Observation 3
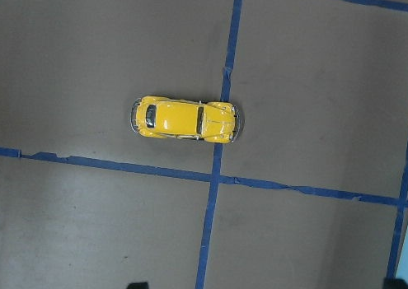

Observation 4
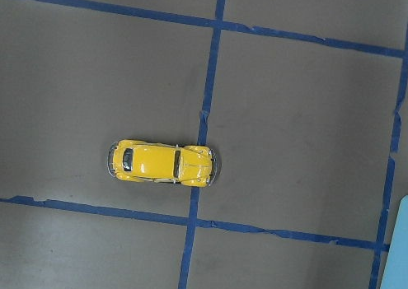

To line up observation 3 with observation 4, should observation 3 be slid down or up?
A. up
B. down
B. down
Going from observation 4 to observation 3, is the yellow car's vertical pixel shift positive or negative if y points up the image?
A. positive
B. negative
A. positive
